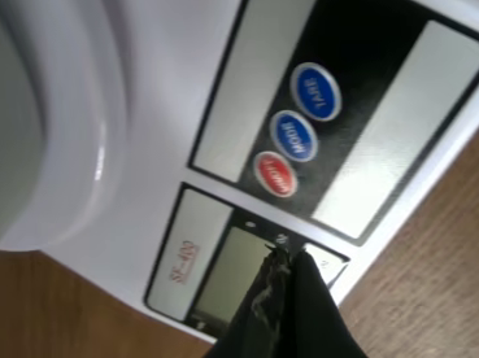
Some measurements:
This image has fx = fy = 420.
- As the gripper's camera sees it, which way, up or down, to aim at the white scale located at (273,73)?
- up
- From the camera, how far is the white scale?
- approximately 10.3 cm
